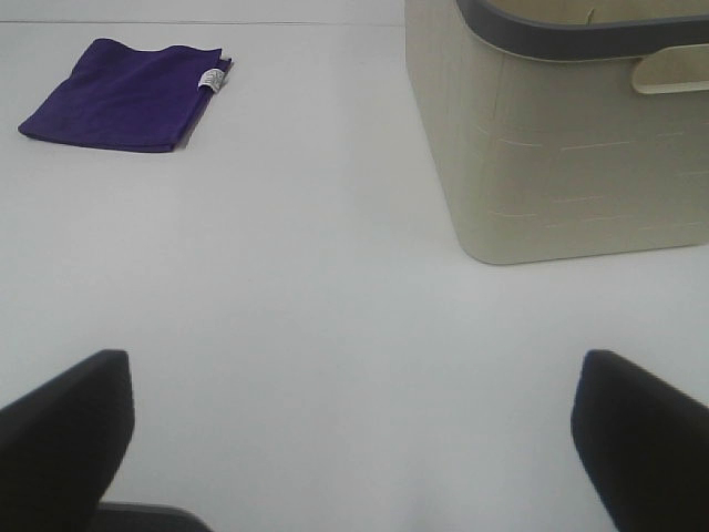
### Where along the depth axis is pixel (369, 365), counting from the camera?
roughly 39.4 centimetres

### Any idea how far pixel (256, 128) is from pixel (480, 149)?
roughly 28.4 centimetres

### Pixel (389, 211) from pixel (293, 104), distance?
roughly 18.5 centimetres

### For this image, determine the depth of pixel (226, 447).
roughly 35.8 centimetres

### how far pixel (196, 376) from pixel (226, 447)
roughly 5.7 centimetres

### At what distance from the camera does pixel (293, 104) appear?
roughly 59.4 centimetres

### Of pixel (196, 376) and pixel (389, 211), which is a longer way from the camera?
pixel (389, 211)

